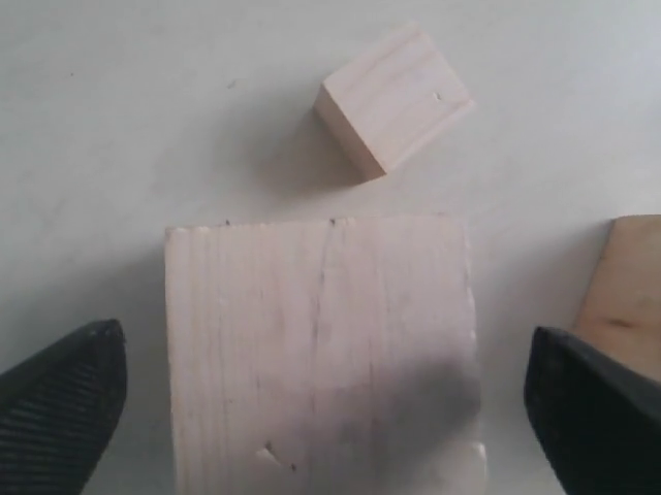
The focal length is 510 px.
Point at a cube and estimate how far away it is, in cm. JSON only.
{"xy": [388, 102], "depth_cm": 17.8}
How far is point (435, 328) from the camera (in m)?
0.137
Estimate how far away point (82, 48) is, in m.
0.206
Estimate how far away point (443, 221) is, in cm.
14.0
